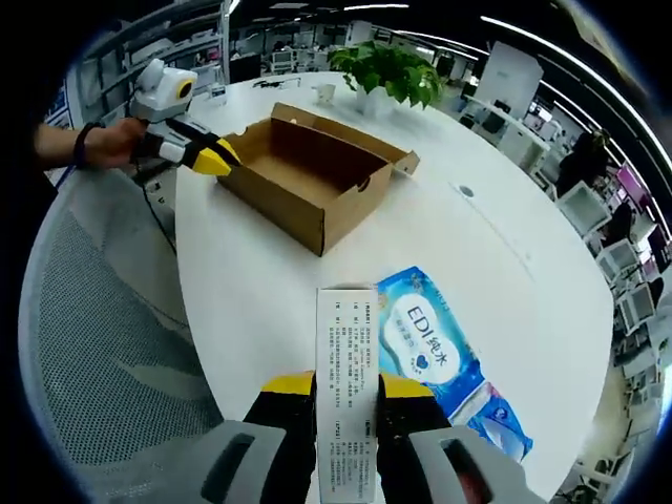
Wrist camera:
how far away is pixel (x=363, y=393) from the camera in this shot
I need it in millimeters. Around 87 mm.
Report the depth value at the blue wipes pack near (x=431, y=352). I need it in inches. The blue wipes pack near (x=431, y=352) sits about 8.4 in away.
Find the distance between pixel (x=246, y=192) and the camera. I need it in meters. Estimated at 0.314 m.
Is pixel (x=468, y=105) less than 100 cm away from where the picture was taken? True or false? False
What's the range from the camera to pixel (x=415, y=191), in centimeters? Depth: 41.4 cm.
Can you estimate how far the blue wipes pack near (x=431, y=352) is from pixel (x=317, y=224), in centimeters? About 19.0 cm apart.
